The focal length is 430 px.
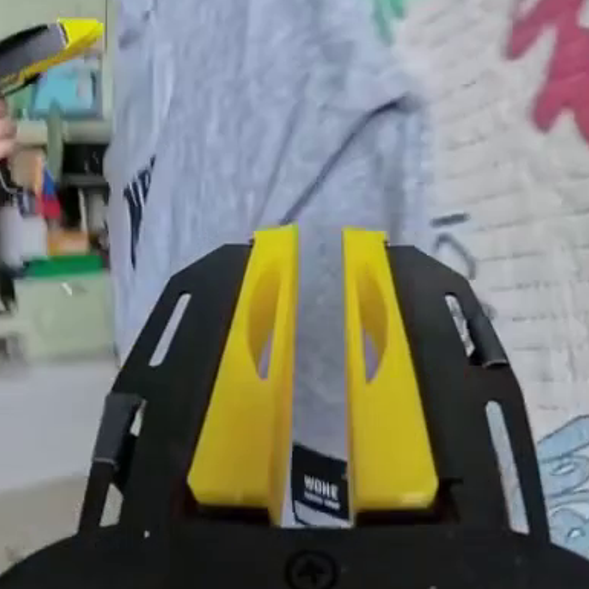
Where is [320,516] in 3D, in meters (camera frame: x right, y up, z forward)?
(0.024, -0.226, 0.413)

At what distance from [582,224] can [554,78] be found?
0.265 feet

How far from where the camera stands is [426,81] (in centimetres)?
26.0

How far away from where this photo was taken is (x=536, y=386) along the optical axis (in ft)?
0.759

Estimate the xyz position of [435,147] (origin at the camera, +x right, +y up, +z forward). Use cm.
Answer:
(9.2, 9.6, 26.4)

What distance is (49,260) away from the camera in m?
2.994

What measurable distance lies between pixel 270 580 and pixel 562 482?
255mm

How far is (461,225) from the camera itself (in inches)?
10.19

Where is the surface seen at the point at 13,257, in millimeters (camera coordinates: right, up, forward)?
(-2101, 227, 2860)

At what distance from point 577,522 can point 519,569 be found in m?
0.250

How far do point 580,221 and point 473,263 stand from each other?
0.074 metres

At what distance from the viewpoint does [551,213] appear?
209mm

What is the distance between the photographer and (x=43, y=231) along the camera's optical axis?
2970 millimetres

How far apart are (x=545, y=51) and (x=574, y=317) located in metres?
0.149

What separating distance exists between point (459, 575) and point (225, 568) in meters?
0.030

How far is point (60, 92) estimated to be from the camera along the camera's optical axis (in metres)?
2.694

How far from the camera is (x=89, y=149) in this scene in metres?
2.655

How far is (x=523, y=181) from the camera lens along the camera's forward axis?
21.8 cm
